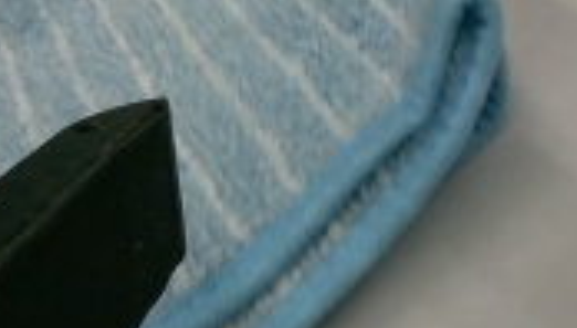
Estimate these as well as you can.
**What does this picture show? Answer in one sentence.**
A light blue cloth with white stripes and a blue edge, seemingly folded, lies on a pale grey surface, with a dark gripper finger at the lower left.

**Could you estimate how far the spot at pixel column 465, row 91 is from the camera? (Unit: inches) Answer in a sentence.**
The camera sees the spot at pixel column 465, row 91 at a depth of 5.4 inches.

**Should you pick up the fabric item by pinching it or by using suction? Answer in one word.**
Pinching

